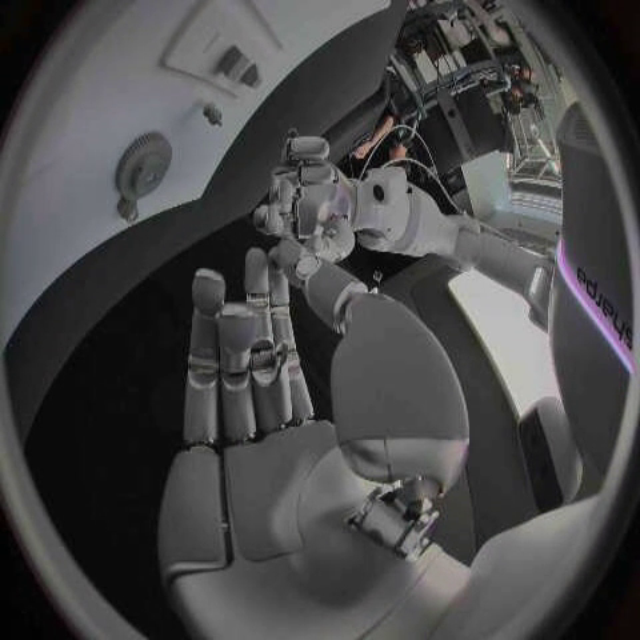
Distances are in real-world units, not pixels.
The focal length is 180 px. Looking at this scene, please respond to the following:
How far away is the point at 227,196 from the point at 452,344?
1972 millimetres

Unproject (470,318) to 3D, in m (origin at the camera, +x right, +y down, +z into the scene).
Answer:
(1.545, -0.008, 1.397)

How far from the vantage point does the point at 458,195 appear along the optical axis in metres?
2.161

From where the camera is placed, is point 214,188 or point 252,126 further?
point 214,188

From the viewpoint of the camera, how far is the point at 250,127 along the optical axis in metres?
0.210

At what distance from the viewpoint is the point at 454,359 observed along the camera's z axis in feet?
4.552

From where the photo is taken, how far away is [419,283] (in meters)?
2.188

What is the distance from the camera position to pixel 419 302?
2041 mm

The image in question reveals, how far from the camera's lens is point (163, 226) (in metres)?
0.218

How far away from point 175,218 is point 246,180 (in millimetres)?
212

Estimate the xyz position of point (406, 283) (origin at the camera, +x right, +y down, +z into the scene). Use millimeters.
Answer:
(1308, -413, 2369)

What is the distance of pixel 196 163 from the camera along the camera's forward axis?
0.581 feet

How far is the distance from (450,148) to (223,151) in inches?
44.17

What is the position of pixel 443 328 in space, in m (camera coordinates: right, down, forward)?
(1.363, 0.082, 1.621)

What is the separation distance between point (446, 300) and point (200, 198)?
89.47 inches

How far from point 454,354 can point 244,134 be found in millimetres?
1952

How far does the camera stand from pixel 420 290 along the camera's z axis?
2117 mm

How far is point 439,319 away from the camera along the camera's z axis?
5.599ft

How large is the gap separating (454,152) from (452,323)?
4.540 feet
